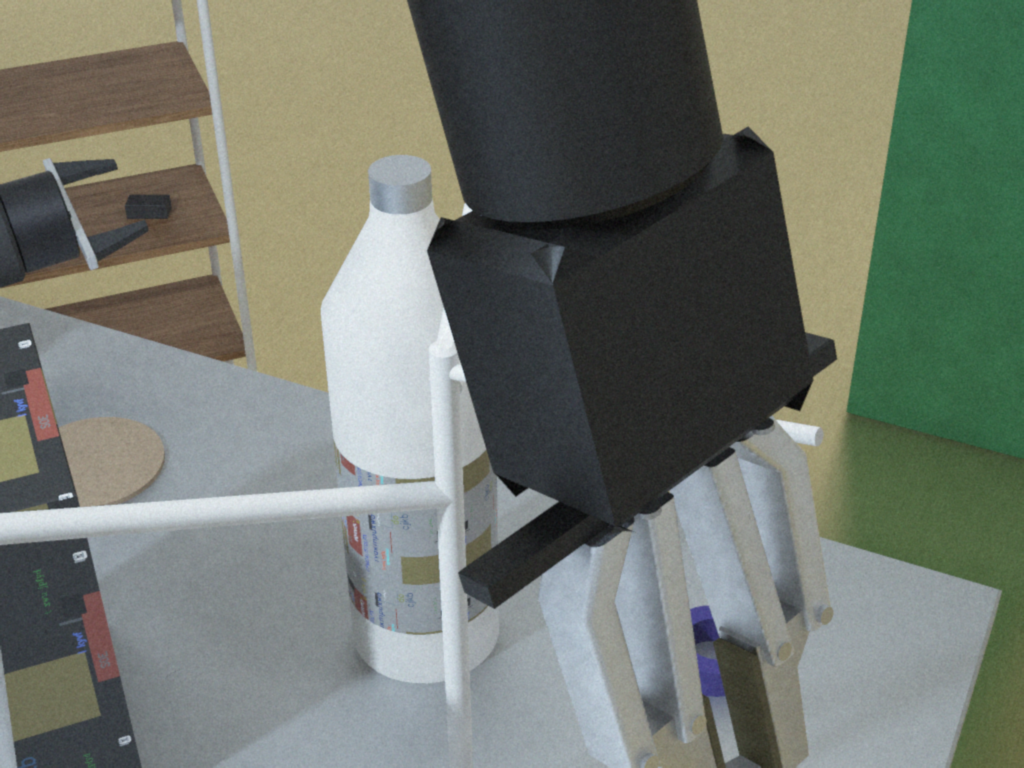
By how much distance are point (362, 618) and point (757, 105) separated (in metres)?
2.87

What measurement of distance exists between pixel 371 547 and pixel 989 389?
1.84m

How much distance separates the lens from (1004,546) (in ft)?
7.66

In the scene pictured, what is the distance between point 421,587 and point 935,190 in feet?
5.51

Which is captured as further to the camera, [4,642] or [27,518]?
[4,642]

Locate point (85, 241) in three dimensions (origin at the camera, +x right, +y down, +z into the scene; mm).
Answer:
(-297, -99, 1052)

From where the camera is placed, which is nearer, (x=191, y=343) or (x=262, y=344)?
(x=191, y=343)

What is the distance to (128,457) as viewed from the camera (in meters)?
1.03

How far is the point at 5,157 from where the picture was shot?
3363 mm

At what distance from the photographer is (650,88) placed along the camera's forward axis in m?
0.26

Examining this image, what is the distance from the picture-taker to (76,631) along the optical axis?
28.33 inches

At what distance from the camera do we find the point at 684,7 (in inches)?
10.27

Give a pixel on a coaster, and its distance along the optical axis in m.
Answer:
(111, 459), 1.031 m

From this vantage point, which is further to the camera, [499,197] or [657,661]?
[657,661]

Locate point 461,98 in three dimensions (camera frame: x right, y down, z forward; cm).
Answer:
(-0.9, -5.0, 26.4)

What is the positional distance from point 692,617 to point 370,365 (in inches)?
10.68

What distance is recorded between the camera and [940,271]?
237.3 cm

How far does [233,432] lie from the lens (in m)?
1.06
